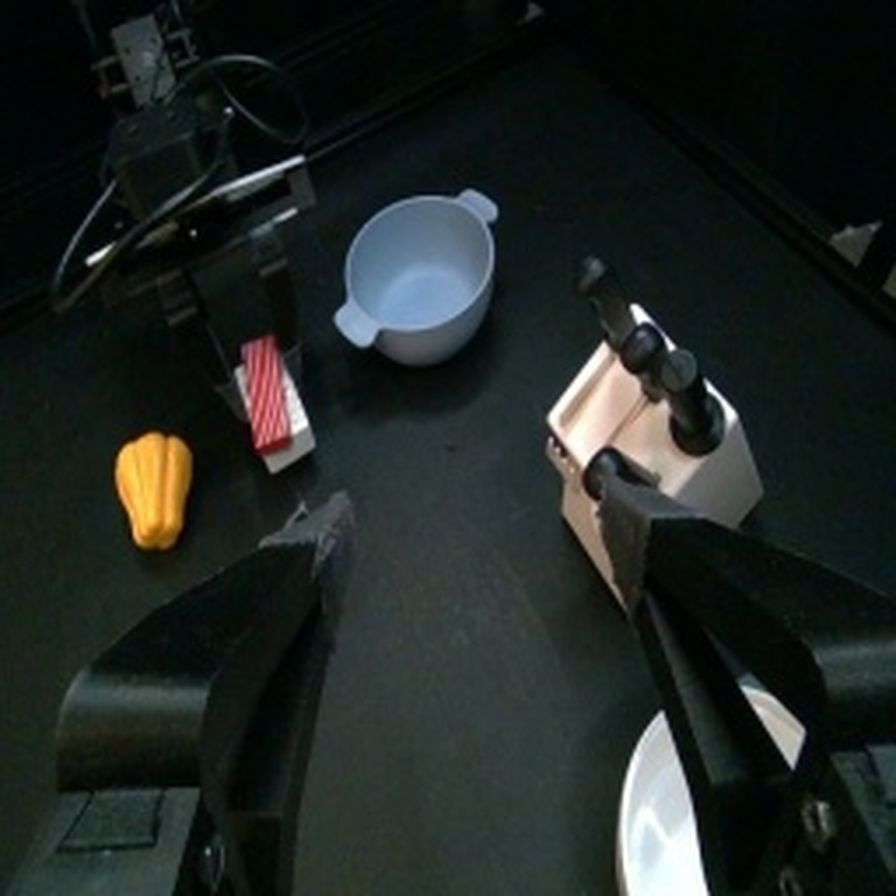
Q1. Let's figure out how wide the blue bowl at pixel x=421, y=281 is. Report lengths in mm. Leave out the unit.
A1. 132

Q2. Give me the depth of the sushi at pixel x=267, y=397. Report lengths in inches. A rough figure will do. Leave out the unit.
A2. 17

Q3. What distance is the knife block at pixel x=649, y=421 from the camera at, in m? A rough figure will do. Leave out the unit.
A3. 0.32

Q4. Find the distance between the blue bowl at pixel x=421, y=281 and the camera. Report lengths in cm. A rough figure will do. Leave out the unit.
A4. 52

